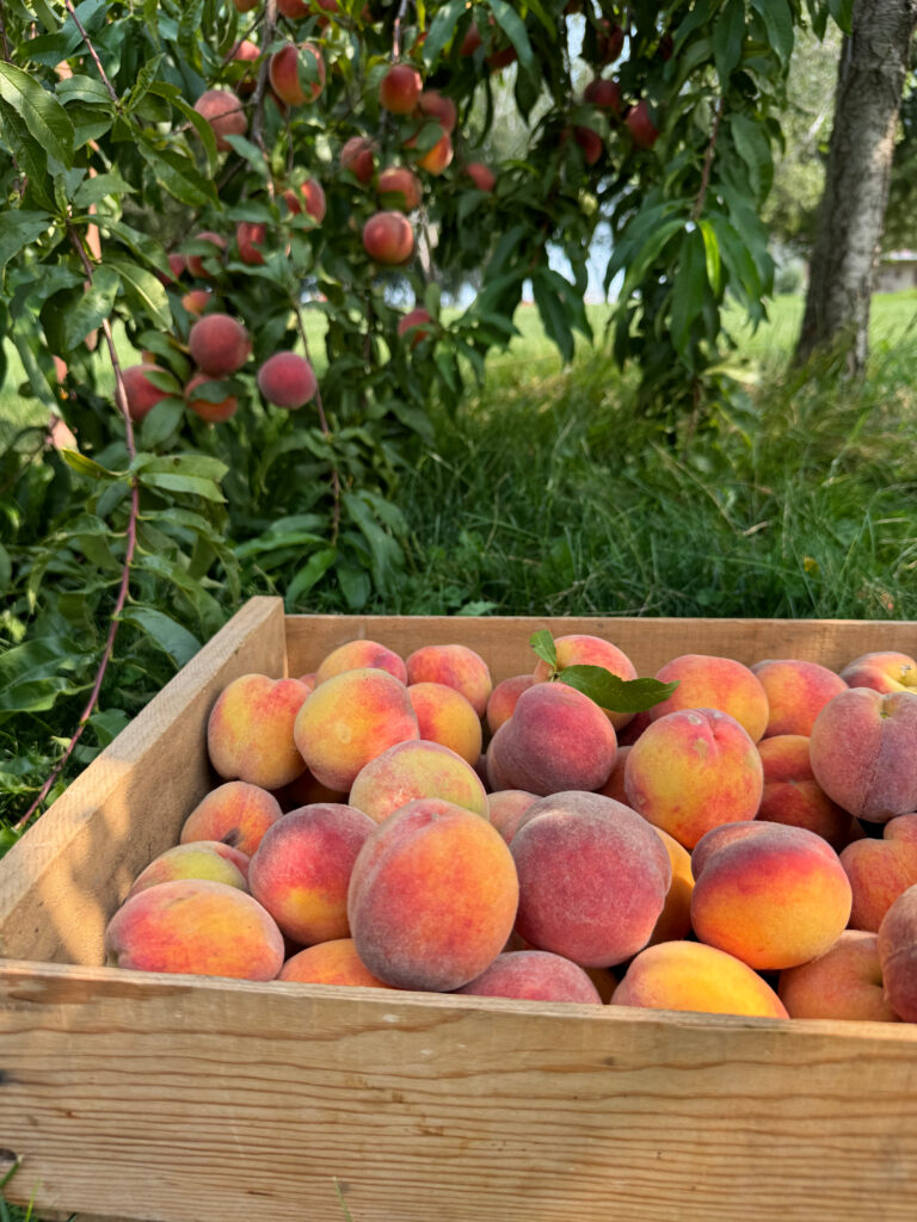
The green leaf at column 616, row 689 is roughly 0.8 in across.
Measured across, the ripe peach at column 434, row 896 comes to 2.7 in.
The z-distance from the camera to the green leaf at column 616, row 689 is 30.5 in.
